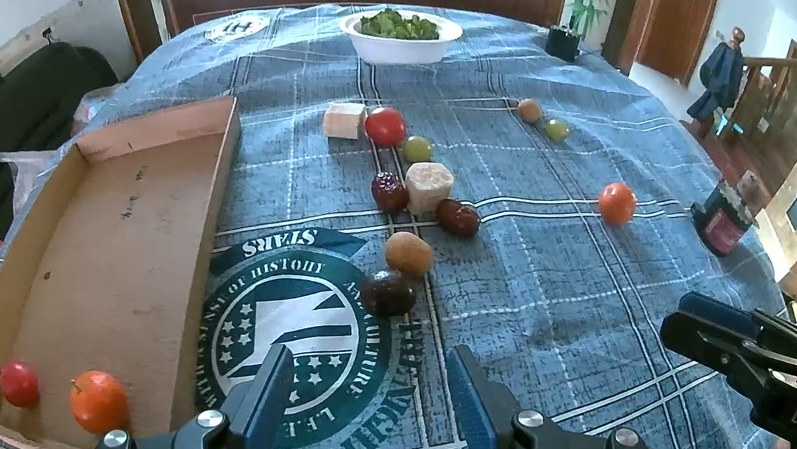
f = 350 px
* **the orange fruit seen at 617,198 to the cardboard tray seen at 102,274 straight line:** 38.5 cm.
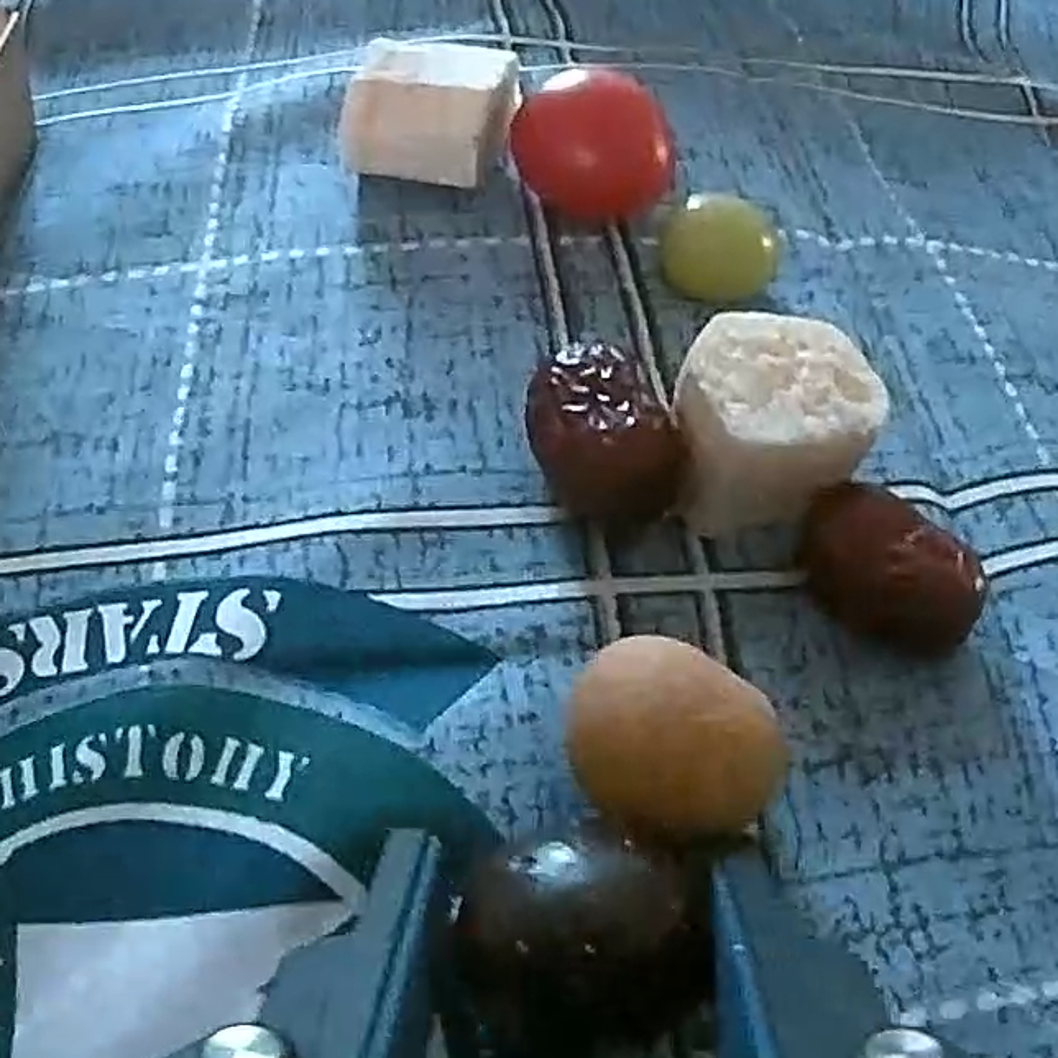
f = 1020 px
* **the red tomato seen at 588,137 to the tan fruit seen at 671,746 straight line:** 12.3 cm.
